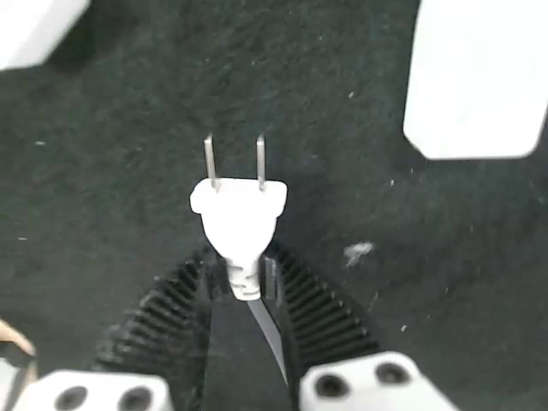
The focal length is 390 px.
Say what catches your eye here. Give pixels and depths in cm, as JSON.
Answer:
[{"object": "plug", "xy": [238, 211], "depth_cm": 11.1}]

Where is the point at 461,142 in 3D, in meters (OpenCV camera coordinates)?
(0.052, -0.016, 0.106)

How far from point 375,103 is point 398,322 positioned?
0.09 m

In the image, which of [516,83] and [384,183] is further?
[384,183]

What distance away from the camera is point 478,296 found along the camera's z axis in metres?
0.15

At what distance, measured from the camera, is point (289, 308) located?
100 mm

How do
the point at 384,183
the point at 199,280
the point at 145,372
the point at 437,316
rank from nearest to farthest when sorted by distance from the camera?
the point at 145,372
the point at 199,280
the point at 384,183
the point at 437,316

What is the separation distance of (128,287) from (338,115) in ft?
0.35

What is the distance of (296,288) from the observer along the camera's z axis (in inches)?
4.22

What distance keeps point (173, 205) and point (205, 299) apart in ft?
0.15

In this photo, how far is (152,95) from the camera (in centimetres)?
12.3

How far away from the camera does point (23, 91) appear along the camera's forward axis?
12.4 cm

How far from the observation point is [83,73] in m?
0.12

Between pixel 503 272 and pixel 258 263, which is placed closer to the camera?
pixel 258 263

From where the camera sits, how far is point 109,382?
7.5 centimetres

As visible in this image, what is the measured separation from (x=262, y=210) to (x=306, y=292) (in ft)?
0.08

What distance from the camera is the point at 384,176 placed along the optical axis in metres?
0.13

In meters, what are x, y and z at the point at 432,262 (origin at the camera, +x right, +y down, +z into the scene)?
(0.061, 0.023, 0.147)
